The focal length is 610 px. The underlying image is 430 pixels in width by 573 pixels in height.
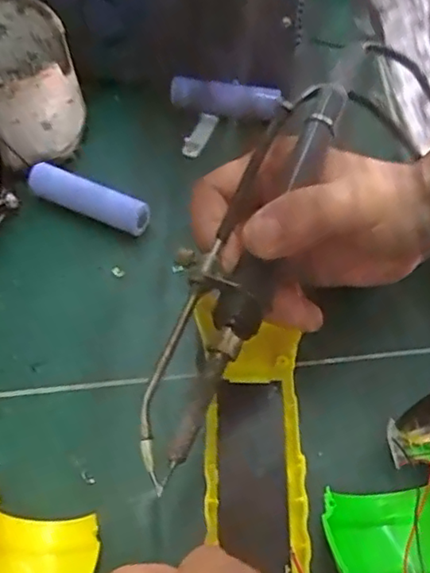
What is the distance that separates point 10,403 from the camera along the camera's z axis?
0.284 meters

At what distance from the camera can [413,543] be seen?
21.7 centimetres

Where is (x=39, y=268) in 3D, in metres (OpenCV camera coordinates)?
(-0.091, -0.007, 0.330)

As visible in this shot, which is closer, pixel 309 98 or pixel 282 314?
pixel 282 314

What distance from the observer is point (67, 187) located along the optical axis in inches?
13.60

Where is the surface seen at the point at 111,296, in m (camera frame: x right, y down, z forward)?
(-0.053, 0.007, 0.325)

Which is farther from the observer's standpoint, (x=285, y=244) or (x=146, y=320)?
(x=146, y=320)

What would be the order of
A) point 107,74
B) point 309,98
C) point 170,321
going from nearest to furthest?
point 309,98 → point 170,321 → point 107,74

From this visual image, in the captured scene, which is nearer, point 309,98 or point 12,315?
point 309,98

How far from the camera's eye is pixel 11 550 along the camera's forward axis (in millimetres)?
236

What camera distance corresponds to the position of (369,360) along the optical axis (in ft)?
0.967

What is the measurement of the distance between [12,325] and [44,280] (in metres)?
0.029

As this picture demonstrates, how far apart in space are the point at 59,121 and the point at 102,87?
0.202ft

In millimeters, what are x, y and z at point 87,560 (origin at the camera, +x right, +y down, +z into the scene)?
(-52, 112, 236)

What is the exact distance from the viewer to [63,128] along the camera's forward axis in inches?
14.25

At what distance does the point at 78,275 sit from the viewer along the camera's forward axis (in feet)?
1.083

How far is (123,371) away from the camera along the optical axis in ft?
0.977

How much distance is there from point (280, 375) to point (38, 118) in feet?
0.623

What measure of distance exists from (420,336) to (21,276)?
0.254m

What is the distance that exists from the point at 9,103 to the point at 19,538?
212mm

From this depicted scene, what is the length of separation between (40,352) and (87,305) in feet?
0.116

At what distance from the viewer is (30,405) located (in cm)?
28.3

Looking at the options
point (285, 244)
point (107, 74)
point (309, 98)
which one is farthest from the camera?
point (107, 74)
